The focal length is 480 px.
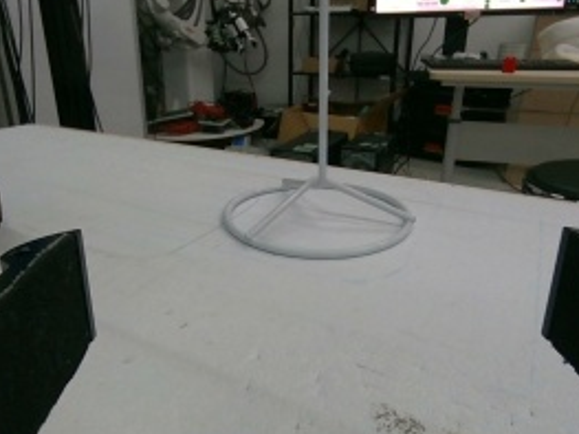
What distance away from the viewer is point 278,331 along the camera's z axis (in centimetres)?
22.6

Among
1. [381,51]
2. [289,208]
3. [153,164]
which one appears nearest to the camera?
[289,208]

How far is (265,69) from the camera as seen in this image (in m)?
3.640

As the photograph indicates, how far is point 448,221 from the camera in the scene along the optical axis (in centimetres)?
35.4

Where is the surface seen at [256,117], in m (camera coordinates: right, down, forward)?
(-0.243, -0.714, 3.471)

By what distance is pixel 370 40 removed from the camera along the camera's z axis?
3.260 metres

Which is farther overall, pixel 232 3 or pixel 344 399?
pixel 232 3

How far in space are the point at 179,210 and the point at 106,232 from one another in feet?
0.197

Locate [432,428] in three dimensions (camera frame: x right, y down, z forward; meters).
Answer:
(0.052, 0.077, 0.173)

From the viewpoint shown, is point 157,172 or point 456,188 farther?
point 157,172

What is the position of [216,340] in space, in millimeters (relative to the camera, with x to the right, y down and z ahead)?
(-34, 57, 219)

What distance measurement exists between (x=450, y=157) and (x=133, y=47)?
1.869m

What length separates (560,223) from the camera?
350mm

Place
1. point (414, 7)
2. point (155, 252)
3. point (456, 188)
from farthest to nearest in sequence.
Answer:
point (414, 7), point (456, 188), point (155, 252)

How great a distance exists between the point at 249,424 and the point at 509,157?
72.34 inches

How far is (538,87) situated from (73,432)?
1.401 metres

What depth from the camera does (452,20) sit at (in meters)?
1.703

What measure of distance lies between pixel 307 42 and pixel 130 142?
3.101 meters

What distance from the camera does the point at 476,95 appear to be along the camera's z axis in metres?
2.290

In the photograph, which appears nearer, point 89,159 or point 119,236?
point 119,236

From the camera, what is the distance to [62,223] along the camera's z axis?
1.120 ft

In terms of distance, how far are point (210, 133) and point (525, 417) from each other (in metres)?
3.048

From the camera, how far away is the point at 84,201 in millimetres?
383
